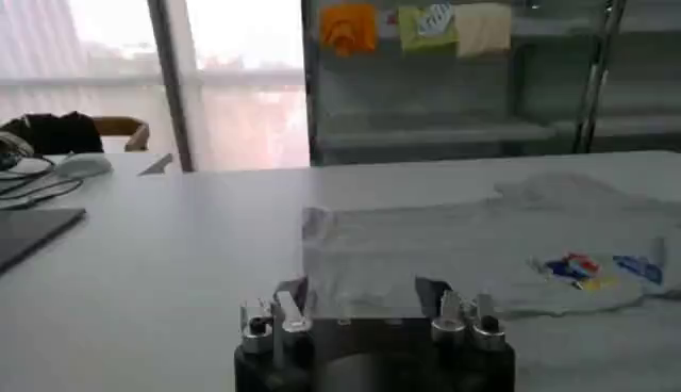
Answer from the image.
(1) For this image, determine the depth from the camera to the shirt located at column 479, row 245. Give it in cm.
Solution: 43.8 centimeters.
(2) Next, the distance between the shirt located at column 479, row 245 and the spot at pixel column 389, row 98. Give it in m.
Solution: 1.275 meters.
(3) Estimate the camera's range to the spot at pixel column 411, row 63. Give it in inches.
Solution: 60.9 inches.
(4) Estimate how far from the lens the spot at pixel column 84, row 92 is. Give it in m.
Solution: 1.775 meters.
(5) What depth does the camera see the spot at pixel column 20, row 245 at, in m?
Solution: 0.437 meters.
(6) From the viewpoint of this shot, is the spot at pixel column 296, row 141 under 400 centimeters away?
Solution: Yes.
